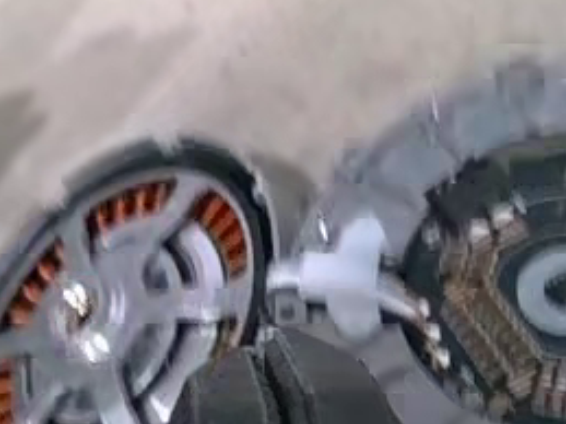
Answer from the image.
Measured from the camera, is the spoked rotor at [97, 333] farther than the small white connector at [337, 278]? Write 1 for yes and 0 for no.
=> 1
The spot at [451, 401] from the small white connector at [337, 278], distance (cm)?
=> Approx. 2.5 centimeters.
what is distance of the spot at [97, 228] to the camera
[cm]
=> Approx. 19.8 centimeters.
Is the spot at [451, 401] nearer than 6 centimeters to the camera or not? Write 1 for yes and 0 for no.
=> 0
